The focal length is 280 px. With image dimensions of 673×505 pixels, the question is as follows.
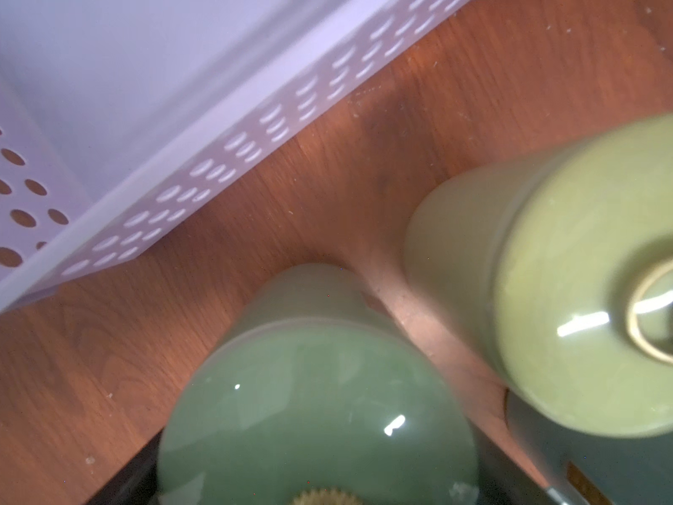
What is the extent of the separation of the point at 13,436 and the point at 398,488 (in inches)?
9.48

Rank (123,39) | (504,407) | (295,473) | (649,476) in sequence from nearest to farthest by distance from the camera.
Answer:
(295,473) → (649,476) → (123,39) → (504,407)

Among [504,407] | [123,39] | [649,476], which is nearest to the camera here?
[649,476]

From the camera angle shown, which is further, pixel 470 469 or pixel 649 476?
pixel 649 476

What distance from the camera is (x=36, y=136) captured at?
0.446 ft

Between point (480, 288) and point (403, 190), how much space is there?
85 millimetres

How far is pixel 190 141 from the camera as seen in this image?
0.066 m

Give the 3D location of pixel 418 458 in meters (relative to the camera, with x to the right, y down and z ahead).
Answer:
(0.018, 0.043, 0.064)

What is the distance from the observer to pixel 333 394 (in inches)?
2.46

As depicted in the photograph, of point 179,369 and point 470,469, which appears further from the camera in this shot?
point 179,369

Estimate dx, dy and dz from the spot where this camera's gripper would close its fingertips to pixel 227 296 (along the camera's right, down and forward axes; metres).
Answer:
(-0.056, -0.029, 0.061)

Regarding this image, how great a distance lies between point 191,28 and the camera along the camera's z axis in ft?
0.447

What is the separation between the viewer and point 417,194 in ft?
0.504

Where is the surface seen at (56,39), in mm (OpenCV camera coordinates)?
(-138, -99, 133)

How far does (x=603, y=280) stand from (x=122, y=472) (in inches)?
4.42

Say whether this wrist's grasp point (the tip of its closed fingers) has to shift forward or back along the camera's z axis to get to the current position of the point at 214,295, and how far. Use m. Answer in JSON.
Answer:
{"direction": "forward", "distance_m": 0.061}

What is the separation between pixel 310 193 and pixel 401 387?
0.350 ft

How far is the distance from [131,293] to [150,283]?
0.012 meters

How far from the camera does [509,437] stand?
6.89 inches

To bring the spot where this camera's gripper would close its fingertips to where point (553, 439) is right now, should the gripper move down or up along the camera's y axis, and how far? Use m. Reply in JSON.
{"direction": "down", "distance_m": 0.029}

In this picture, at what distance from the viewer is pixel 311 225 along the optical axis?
6.01 inches

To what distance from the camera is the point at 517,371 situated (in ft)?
0.249

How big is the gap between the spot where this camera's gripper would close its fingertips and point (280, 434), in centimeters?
3.7

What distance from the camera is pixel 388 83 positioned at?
0.146 meters

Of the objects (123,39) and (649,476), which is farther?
(123,39)

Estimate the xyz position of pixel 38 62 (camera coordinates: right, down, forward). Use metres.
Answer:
(-0.149, -0.089, 0.133)

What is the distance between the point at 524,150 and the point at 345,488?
16.4cm
